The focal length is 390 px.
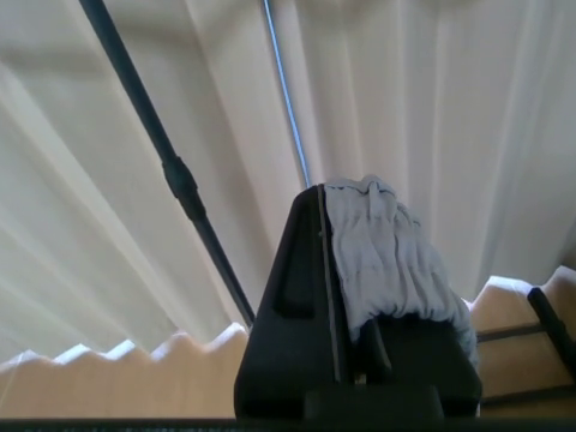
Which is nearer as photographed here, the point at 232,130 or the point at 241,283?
the point at 232,130

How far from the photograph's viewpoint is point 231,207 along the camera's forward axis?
878 millimetres

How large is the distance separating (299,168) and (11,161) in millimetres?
555

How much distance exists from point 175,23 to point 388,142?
0.433 meters

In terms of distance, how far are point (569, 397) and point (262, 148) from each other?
39.24 inches

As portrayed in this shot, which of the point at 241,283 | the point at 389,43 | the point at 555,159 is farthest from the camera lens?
the point at 241,283

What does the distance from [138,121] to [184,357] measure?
832 millimetres

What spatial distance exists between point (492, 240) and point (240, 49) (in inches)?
31.17

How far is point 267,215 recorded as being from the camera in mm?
931

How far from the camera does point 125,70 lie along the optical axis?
1.319 feet

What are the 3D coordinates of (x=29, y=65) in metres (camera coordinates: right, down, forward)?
(-0.398, -0.232, 0.613)

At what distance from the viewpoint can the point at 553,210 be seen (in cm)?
93.1

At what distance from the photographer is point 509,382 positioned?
39.87 inches

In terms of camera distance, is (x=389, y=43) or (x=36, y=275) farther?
(x=36, y=275)

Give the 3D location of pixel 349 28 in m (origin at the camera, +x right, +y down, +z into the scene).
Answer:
(0.100, -0.303, 0.622)

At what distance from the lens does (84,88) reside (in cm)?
66.1

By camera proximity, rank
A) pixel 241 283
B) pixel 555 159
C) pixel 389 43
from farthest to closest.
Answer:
1. pixel 241 283
2. pixel 555 159
3. pixel 389 43

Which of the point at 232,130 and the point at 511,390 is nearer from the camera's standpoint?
the point at 232,130

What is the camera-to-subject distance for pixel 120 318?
1.154 m

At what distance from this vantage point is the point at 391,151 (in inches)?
30.80

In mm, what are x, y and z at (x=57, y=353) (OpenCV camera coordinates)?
(-770, 460, 1325)

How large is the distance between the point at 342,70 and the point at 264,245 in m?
0.495

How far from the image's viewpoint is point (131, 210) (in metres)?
0.846
